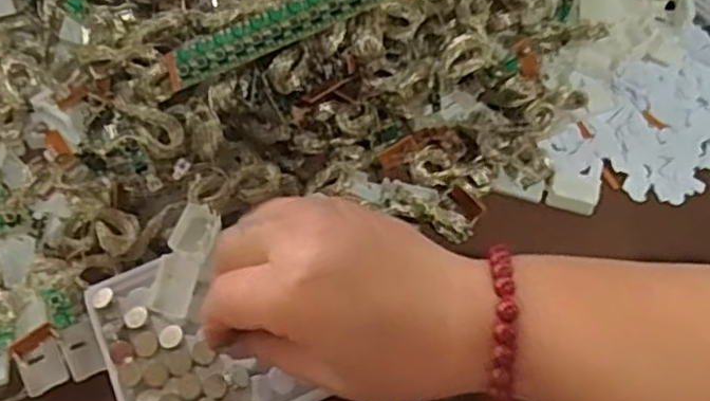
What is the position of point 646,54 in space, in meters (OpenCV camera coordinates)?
(0.177, -0.089, 0.437)

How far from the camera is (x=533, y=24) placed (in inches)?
16.87

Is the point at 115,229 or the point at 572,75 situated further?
the point at 572,75

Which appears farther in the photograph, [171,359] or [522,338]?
[171,359]

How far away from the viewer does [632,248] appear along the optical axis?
1.279ft

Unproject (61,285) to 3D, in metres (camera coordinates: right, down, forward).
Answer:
(-0.147, 0.043, 0.343)

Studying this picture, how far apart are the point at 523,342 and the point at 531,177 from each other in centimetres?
16.1

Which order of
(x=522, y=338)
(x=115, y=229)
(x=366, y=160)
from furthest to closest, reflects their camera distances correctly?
(x=366, y=160) > (x=115, y=229) > (x=522, y=338)

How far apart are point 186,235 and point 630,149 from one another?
25.9cm

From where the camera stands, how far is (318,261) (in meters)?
0.255

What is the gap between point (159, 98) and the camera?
372 millimetres

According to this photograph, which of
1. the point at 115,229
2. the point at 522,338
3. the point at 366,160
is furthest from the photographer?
the point at 366,160

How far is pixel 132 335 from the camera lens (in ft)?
1.060

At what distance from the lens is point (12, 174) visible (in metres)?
0.383

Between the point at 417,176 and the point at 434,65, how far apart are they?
0.063m

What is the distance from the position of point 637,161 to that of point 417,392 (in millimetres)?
226

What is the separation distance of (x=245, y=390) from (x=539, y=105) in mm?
222

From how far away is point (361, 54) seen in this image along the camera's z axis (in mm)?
377

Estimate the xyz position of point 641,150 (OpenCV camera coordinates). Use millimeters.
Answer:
(166, -29, 416)

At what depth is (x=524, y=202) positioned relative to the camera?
1.319ft

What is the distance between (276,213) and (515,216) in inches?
6.53

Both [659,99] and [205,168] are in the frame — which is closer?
[205,168]

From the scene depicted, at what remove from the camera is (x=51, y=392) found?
325 mm
